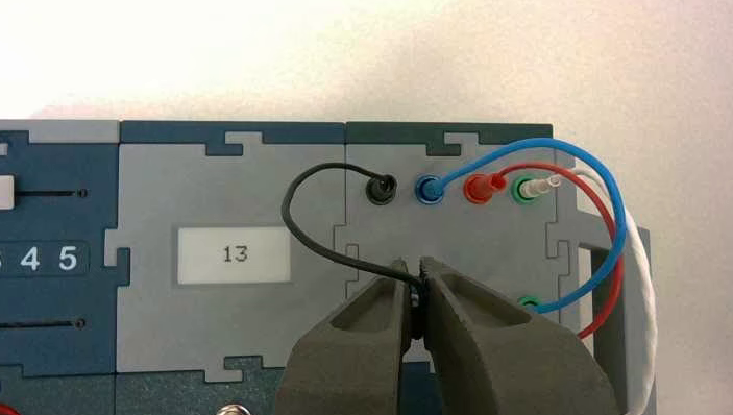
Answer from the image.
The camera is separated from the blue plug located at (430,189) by 20 cm.
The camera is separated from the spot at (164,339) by 20 cm.
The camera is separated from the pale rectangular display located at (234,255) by 20 cm.
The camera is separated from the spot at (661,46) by 31 cm.
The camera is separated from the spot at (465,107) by 30 cm.
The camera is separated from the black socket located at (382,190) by 20 cm.
